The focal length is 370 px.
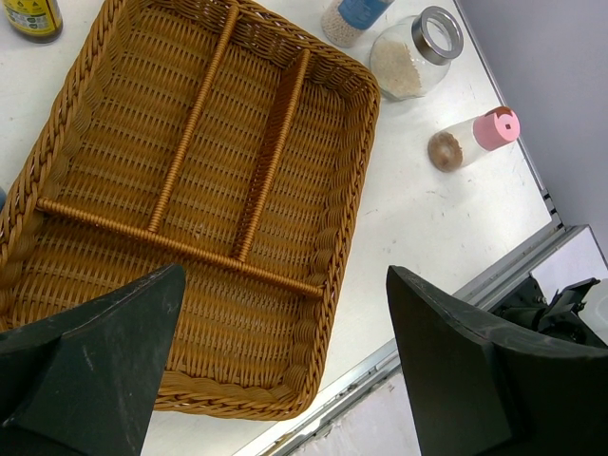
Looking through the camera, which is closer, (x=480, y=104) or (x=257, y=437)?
(x=257, y=437)

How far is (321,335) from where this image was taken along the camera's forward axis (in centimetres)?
36.7

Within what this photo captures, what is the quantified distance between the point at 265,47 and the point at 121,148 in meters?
0.199

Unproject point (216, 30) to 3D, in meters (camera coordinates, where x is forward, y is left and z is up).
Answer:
(0.421, 0.092, 0.228)

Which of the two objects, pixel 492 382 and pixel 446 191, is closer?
pixel 492 382

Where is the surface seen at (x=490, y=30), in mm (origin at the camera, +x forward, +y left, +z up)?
(656, -345, 357)

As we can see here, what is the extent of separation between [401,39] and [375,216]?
0.719 feet

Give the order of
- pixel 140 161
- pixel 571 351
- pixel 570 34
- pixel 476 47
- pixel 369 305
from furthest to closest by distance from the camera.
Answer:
1. pixel 476 47
2. pixel 570 34
3. pixel 369 305
4. pixel 140 161
5. pixel 571 351

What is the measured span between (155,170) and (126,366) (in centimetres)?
31.1

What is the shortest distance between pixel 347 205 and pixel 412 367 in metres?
0.295

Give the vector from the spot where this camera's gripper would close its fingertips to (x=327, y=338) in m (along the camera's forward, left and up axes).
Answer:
(0.219, -0.035, -0.089)

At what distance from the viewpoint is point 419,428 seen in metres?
0.110

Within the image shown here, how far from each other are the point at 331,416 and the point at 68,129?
391 millimetres

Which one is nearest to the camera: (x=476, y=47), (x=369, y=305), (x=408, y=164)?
(x=369, y=305)

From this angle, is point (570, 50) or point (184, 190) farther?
point (570, 50)

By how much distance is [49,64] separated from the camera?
36.0cm

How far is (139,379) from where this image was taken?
4.37 inches

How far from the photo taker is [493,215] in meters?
0.581

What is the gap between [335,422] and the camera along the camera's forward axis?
419mm

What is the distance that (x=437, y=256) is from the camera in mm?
521

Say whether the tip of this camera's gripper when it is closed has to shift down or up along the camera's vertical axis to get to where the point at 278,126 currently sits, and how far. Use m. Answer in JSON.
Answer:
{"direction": "up", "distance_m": 0.129}

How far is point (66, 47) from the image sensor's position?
36.9 cm

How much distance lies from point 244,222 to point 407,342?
279 mm

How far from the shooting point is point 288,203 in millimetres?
432

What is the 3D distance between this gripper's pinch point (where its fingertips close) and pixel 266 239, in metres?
0.267

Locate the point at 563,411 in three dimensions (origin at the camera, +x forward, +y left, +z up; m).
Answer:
(0.054, -0.039, -0.027)

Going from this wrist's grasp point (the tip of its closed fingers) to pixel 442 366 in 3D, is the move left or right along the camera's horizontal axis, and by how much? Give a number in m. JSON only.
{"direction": "right", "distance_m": 0.041}
